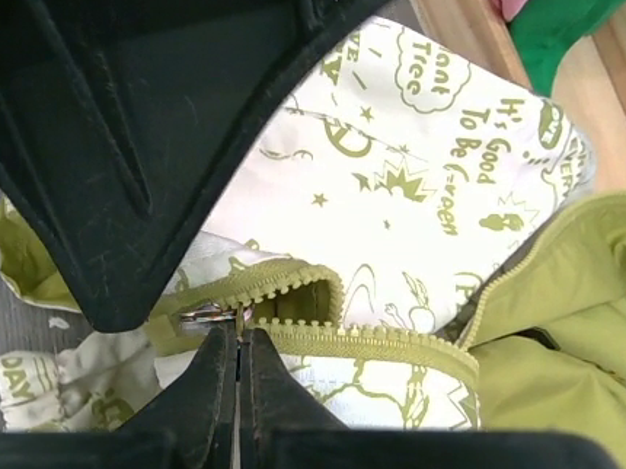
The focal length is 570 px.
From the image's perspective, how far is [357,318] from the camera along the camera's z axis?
260mm

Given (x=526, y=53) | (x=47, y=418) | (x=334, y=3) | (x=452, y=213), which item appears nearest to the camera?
(x=334, y=3)

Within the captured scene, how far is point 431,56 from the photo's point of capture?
11.17 inches

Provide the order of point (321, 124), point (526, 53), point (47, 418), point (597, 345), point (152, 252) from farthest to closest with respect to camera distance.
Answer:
point (526, 53), point (597, 345), point (321, 124), point (47, 418), point (152, 252)

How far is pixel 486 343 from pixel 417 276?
6.6 cm

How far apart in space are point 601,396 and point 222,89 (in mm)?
338

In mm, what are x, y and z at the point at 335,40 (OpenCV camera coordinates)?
(3, -29, 89)

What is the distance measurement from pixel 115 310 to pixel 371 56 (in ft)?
0.654

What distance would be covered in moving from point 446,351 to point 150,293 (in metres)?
0.080

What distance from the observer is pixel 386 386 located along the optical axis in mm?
146

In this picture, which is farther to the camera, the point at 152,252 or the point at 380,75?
the point at 380,75

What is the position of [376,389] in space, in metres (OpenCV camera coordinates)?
(0.016, 0.039, 0.145)

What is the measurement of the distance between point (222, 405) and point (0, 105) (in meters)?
0.066

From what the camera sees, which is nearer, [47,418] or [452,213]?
[47,418]

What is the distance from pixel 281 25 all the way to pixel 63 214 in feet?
0.185

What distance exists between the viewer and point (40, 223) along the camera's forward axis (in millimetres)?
108

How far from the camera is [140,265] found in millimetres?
118

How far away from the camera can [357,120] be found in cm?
28.2

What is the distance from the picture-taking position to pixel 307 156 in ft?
0.867

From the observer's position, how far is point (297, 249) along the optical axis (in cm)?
25.6

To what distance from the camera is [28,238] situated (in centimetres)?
23.8

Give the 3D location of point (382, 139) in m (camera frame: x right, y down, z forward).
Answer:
(0.033, -0.046, 0.289)
